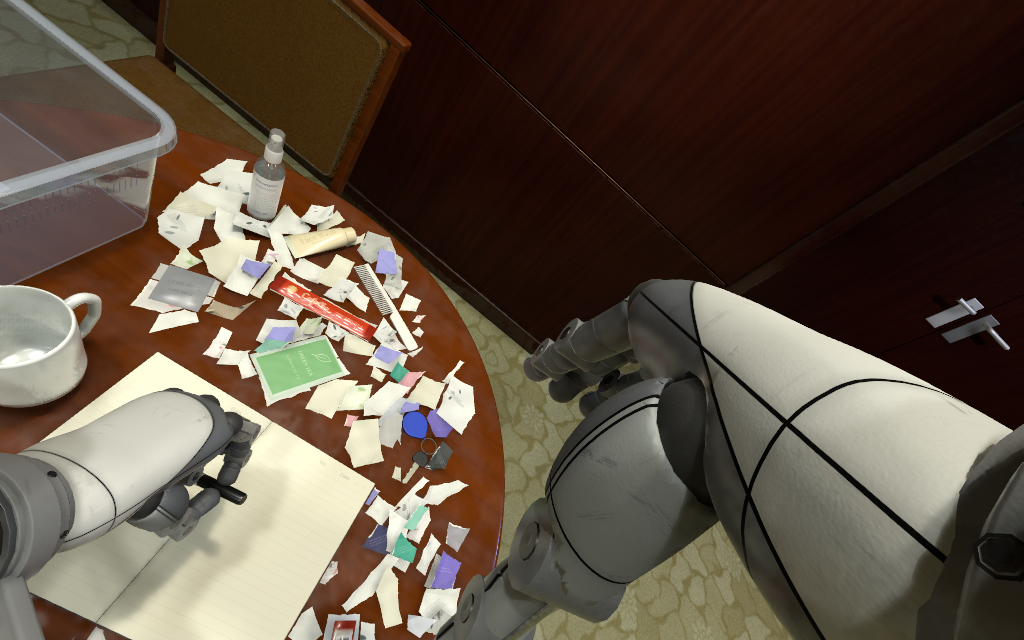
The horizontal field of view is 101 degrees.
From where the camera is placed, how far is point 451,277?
70.61 inches

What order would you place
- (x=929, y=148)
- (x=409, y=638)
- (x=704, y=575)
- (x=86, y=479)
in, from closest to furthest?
(x=86, y=479), (x=409, y=638), (x=929, y=148), (x=704, y=575)

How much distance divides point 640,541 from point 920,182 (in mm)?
1436

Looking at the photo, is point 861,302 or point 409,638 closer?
point 409,638

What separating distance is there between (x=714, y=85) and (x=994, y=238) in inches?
58.62

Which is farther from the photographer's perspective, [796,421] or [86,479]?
[86,479]

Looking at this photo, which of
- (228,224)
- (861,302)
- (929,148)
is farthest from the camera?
(861,302)

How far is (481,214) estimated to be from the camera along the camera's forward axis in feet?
5.156

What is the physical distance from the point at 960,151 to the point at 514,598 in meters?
1.447

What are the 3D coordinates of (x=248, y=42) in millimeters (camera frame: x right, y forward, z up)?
(-591, 953, 622)

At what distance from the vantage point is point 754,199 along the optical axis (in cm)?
121.9

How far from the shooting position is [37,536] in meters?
0.194

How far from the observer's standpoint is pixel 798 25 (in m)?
0.974

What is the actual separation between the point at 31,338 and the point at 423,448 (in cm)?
41.4

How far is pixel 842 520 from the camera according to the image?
0.162 ft

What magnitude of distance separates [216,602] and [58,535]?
0.254 meters

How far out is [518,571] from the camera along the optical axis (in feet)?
0.340

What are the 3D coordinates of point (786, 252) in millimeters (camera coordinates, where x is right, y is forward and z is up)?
(815, 1263, 201)

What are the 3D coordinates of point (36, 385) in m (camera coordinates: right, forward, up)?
(-0.403, 0.361, -0.056)

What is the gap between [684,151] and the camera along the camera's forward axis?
1211 mm

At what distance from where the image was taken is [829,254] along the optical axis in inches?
74.61

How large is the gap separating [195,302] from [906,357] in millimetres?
2746

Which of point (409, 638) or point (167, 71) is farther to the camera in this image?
point (167, 71)
